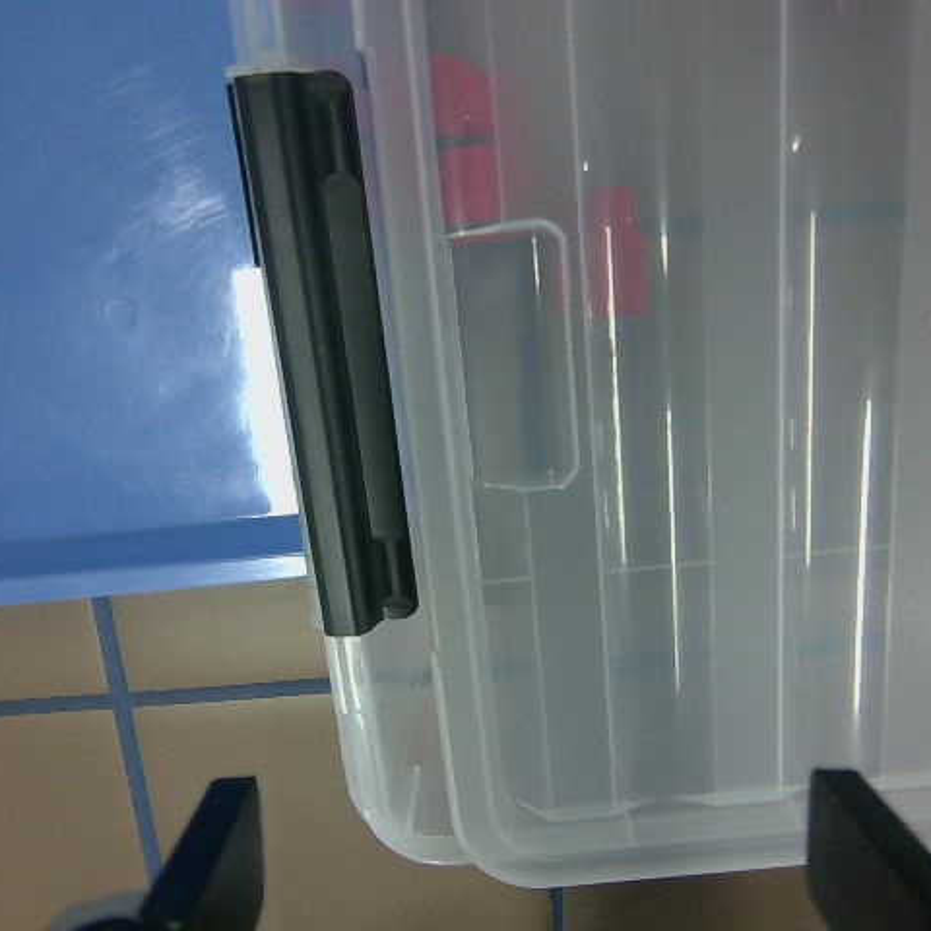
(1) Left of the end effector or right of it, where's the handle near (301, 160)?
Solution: I'd say left.
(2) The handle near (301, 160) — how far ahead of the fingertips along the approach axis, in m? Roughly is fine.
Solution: Roughly 0.11 m.
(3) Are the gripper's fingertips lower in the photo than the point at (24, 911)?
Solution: No.
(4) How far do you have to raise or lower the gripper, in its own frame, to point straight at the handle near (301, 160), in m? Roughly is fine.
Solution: Go 0.13 m up.
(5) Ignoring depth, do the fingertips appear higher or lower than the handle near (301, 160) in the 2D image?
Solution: In the 2D image, the fingertips appear lower than the handle near (301, 160).
